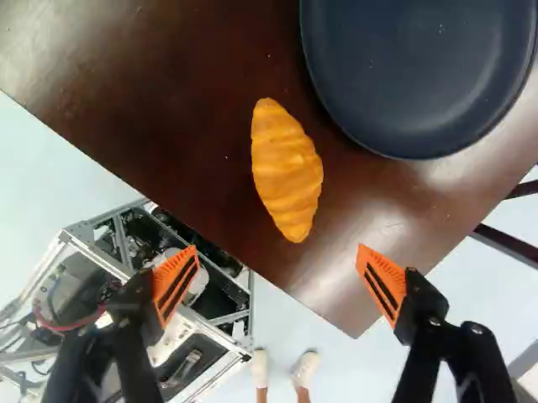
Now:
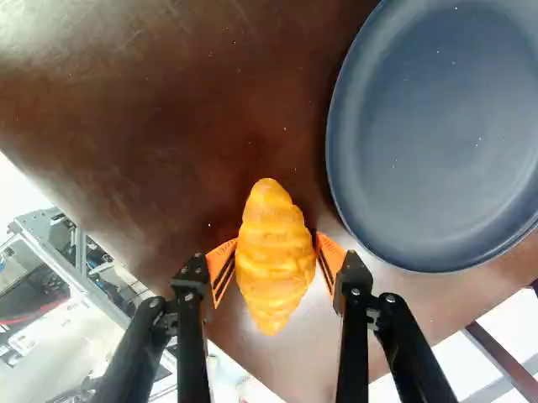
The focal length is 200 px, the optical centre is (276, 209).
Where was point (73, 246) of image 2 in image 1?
[117, 247]
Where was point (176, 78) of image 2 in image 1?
[174, 36]
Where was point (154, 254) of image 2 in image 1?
[188, 195]
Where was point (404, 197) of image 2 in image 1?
[389, 94]
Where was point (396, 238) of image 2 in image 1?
[392, 135]
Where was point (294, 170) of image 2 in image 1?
[286, 92]
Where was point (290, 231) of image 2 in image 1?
[292, 133]
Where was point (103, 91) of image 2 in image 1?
[122, 61]
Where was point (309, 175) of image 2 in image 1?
[300, 94]
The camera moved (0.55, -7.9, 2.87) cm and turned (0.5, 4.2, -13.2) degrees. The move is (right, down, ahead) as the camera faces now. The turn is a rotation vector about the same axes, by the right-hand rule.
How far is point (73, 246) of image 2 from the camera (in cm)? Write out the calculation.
Match in image 1: (117, 247)
Lens distortion: small
Corrected for the turn = (117, 247) rotated by (-0.5, -4.2, 13.2) degrees = (86, 210)
Shift in y = 210 - 246 = -36 px
Pixels from centre = 210 - 209 = 1 px
Depth = (focal length * move down - pixels from centre * move ahead) / shift = (200 * (-7.9) - 1 * 2.87) / (-36) = (-1580 - 2.87) / (-36) = -1582.87 / (-36) = 44.0 cm
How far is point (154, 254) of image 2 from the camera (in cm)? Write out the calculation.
Match in image 1: (188, 195)
Lens distortion: small
Corrected for the turn = (188, 195) rotated by (-0.5, -4.2, 13.2) degrees = (176, 174)
Shift in y = 174 - 254 = -80 px
Pixels from centre = 174 - 209 = -35 px
Depth = (focal length * move down - pixels from centre * move ahead) / shift = (200 * (-7.9) - (-35) * 2.87) / (-80) = (-1580 - (-100.45)) / (-80) = -1479.55 / (-80) = 18.5 cm
